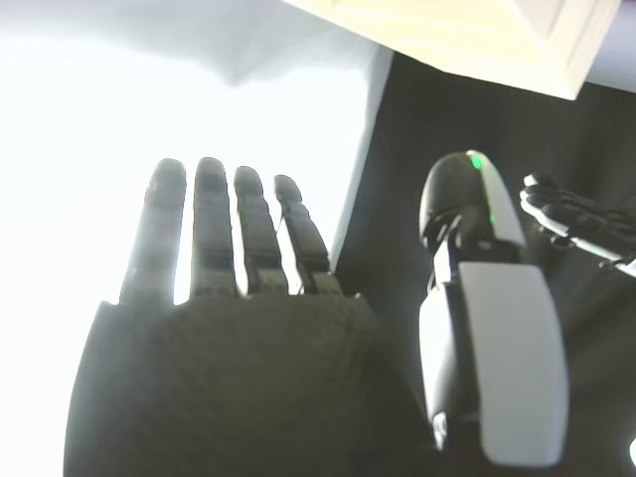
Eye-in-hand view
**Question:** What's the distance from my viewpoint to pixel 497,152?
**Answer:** 62.3 cm or so.

